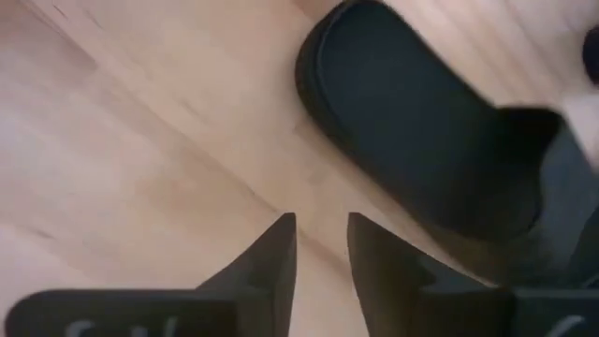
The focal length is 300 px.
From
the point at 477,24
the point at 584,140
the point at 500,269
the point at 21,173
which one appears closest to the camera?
the point at 21,173

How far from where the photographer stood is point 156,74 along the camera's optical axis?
6.80 inches

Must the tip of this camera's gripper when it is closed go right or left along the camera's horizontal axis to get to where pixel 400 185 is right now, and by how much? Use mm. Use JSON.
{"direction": "right", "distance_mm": 55}

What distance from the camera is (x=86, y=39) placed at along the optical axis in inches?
6.39

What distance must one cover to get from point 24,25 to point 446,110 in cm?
24.5

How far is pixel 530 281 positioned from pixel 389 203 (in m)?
0.104

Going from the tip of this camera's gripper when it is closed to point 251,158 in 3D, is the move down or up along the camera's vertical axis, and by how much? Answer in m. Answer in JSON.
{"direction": "up", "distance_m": 0.026}

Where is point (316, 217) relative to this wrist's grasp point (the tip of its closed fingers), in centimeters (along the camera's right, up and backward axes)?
(0.3, -1.3, -9.3)

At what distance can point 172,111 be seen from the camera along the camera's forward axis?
0.176 m

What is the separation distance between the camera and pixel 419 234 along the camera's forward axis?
0.745ft

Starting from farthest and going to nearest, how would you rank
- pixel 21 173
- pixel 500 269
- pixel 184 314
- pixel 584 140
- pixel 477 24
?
1. pixel 584 140
2. pixel 477 24
3. pixel 500 269
4. pixel 21 173
5. pixel 184 314

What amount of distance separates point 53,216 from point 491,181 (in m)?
0.266

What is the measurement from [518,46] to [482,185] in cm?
14.4

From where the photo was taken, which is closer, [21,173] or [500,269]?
[21,173]

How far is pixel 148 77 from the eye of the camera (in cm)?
17.2

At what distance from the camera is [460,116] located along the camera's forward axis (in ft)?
0.663

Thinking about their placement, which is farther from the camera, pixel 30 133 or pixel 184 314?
pixel 30 133

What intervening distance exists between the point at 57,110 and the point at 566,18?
1.330ft

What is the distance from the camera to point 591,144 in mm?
287

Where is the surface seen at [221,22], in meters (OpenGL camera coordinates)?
(-0.046, 0.090, -0.184)

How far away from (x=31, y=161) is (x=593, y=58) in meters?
0.438

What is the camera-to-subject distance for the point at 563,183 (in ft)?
0.609

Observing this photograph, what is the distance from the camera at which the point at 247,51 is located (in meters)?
0.188

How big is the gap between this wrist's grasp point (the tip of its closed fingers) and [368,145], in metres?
0.087

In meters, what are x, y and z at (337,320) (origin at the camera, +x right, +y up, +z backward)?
(0.028, -0.103, -0.207)

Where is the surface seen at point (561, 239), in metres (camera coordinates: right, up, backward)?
(0.165, -0.043, -0.188)

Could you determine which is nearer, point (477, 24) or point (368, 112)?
point (368, 112)
